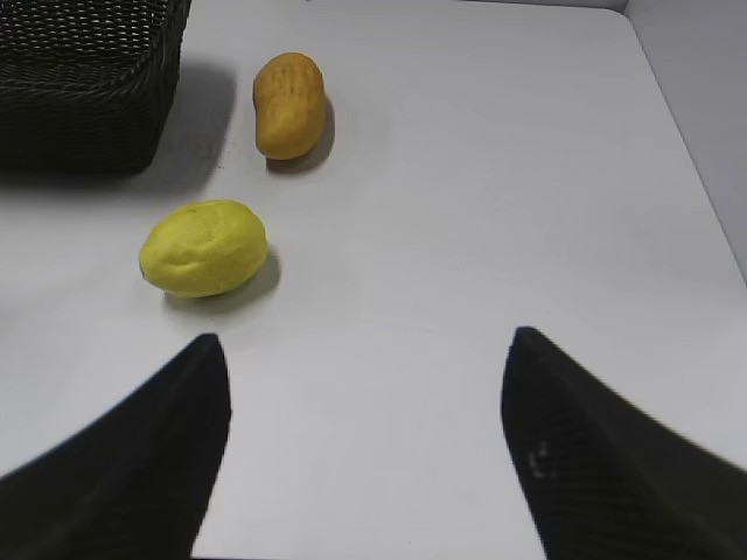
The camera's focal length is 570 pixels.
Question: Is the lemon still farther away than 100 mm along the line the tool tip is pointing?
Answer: yep

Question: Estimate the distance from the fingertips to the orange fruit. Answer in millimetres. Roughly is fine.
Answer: 384 mm

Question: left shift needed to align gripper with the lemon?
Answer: yep

